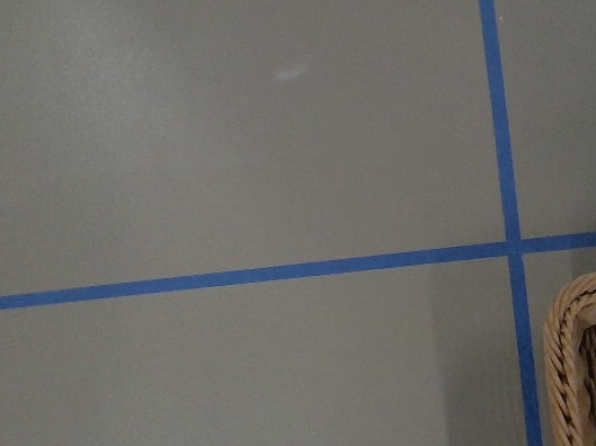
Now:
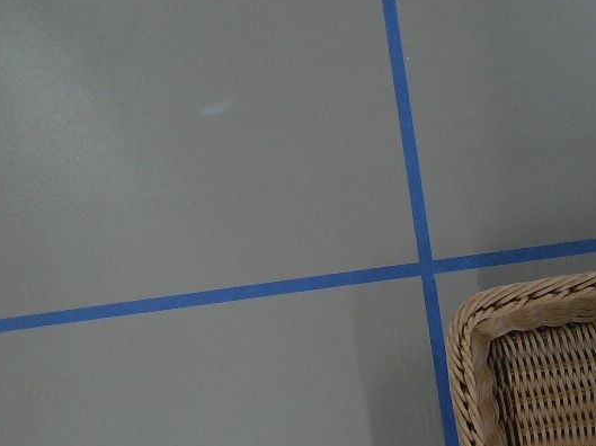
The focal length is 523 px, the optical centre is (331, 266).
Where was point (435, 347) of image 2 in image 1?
[519, 333]
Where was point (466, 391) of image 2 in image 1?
[565, 381]
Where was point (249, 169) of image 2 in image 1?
[323, 138]
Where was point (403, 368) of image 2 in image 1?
[484, 355]
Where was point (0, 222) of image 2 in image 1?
[64, 190]
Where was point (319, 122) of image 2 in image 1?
[399, 88]
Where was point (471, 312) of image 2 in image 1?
[575, 296]
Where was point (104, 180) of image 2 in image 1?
[171, 148]
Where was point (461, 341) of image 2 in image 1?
[562, 328]
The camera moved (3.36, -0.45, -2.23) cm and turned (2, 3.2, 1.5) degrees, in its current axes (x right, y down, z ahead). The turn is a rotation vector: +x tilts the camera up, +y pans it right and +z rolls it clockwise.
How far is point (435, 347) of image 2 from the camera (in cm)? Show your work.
Match in image 1: (519, 333)
Lens distortion: small
Corrected for the turn = (519, 333) rotated by (-2, -3.2, -1.5) degrees = (489, 346)
Disparity in x = 489 − 435 = 54 px
Pixels from centre = 489 − 331 = 158 px
Depth = (focal length × move right − pixels from centre × move ahead) ÷ disparity = (523 × 3.36 − 158 × (-2.23)) ÷ 54 = (1757.28 − (-352.34)) ÷ 54 = 2109.62 ÷ 54 = 39.1 cm
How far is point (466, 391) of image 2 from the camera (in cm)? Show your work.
Match in image 1: (565, 381)
Lens distortion: small
Corrected for the turn = (565, 381) rotated by (-2, -3.2, -1.5) degrees = (536, 392)
Disparity in x = 536 − 466 = 70 px
Pixels from centre = 536 − 331 = 205 px
Depth = (focal length × move right − pixels from centre × move ahead) ÷ disparity = (523 × 3.36 − 205 × (-2.23)) ÷ 70 = (1757.28 − (-457.15)) ÷ 70 = 2214.43 ÷ 70 = 31.6 cm
